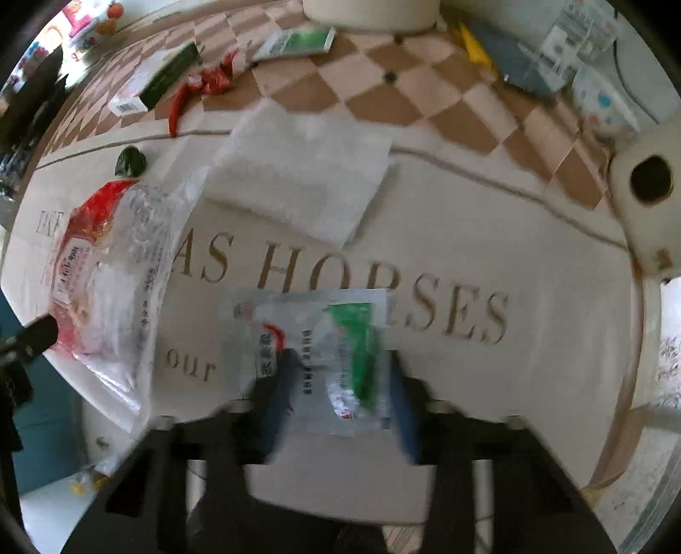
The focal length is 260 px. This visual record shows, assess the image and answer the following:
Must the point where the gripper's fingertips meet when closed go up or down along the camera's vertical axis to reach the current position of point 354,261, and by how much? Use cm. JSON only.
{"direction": "up", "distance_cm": 4.9}

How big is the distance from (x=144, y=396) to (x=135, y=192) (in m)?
0.14

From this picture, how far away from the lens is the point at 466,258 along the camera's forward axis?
0.13 m

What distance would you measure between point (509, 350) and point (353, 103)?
0.19m

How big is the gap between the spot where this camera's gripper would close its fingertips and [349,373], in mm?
12

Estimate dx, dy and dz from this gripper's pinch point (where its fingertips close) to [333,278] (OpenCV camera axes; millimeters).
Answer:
(-4, -41, 3)

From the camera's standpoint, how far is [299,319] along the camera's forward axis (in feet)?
0.41

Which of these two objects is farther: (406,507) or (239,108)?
(239,108)

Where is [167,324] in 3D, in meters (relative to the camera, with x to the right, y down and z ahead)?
(-0.097, 0.022, 0.126)

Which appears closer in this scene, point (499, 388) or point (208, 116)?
point (499, 388)

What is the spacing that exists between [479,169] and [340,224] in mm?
101

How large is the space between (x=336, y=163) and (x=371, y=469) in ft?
0.57

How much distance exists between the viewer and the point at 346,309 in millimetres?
125

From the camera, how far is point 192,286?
131mm

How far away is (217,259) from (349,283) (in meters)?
0.07

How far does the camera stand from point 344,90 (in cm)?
15.6

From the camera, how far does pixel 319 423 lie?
119 mm

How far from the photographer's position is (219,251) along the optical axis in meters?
0.14

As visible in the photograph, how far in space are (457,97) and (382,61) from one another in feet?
0.24

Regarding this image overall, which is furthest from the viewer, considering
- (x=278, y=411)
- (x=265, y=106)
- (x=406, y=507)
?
(x=265, y=106)

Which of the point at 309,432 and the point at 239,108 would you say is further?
the point at 239,108

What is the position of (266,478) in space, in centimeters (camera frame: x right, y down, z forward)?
(-4.2, 10.9, 11.7)

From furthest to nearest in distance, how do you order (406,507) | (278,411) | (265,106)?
(265,106) > (406,507) > (278,411)

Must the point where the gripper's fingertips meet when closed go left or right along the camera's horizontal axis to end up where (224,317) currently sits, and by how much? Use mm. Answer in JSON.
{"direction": "left", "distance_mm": 62}

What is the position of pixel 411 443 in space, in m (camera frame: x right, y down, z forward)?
(0.023, 0.050, 0.072)

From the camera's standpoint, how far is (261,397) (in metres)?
0.08

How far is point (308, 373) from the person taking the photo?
0.12 m
